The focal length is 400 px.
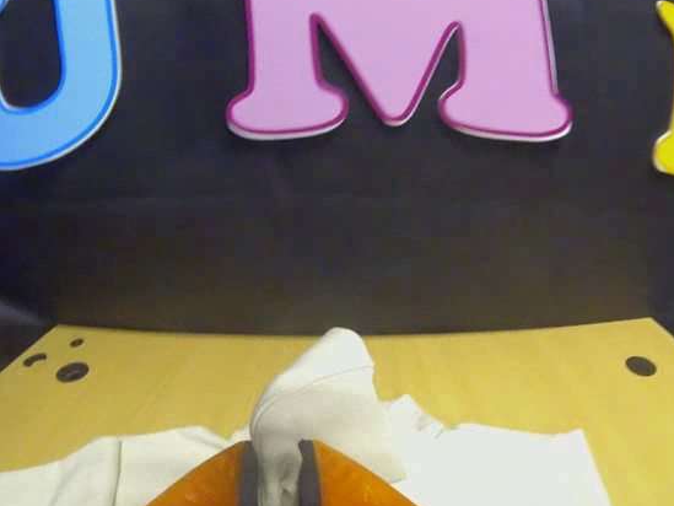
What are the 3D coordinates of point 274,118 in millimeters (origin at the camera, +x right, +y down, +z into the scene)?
(-58, -153, 370)

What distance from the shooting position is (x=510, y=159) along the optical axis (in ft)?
1.334

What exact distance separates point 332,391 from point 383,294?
1.233 ft

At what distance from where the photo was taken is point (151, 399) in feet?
1.369

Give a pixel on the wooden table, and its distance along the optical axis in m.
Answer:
(532, 366), 0.491 m

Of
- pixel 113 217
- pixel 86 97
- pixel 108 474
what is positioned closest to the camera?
pixel 108 474

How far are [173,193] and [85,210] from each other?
0.417 feet

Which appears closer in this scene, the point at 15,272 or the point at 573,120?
the point at 573,120

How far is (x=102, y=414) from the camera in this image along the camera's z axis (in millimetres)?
378

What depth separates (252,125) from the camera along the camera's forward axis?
0.373 m

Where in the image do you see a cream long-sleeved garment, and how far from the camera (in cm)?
(506, 494), 27.5 cm

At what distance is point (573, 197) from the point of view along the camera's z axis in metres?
0.439

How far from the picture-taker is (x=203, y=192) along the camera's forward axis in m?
0.419

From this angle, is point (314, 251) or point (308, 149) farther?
point (314, 251)

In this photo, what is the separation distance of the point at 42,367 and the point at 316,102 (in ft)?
1.857

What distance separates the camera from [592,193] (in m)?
0.436

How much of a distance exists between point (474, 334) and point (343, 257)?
0.271 metres

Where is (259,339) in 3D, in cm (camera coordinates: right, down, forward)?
(-11.3, 14.6, 56.5)

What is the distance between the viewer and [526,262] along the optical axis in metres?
0.500
